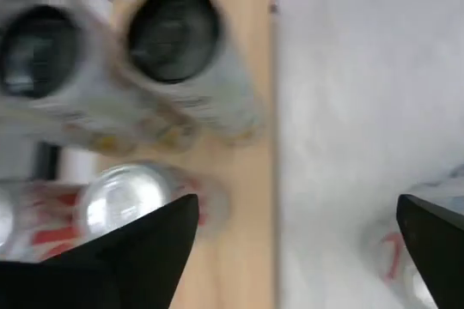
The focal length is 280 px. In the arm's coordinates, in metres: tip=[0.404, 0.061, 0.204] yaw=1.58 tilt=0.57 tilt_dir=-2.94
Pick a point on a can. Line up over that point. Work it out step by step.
Can: pixel (64, 86)
Where the gripper would land: (302, 212)
Offset right in the image ~ -0.119 m
Offset up in the image ~ 0.062 m
Image right, in the arm's axes = (cos(yaw), sin(yaw)) = (cos(1.58), sin(1.58)) = (-0.009, 1.000)
Image up, in the arm's axes = (-sin(yaw), cos(yaw)) = (-1.000, -0.009)
Move = offset right * image right + offset up * image up = -0.119 * (-0.009, 1.000) + 0.062 * (-1.000, -0.009) = (-0.061, -0.120) m
New position = tip + move = (0.404, 0.061) + (-0.061, -0.120) = (0.343, -0.059) m
Distance to move = sqrt((-0.061)**2 + (-0.120)**2) = 0.135 m
Already lined up (within 0.02 m)? 0.135 >= 0.02, so no
